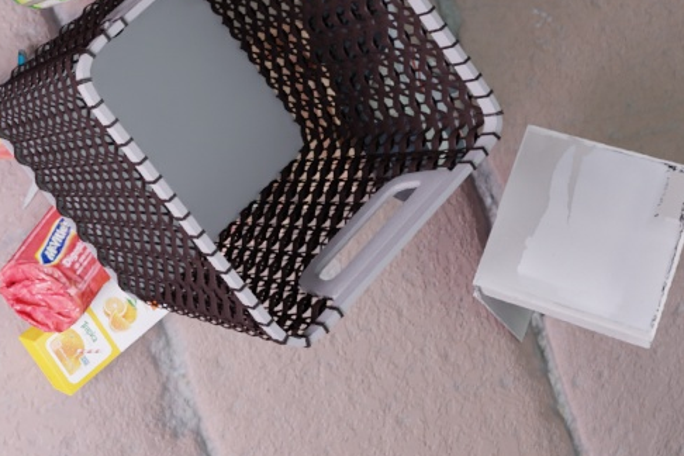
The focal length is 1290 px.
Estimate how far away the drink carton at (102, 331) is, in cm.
112.6
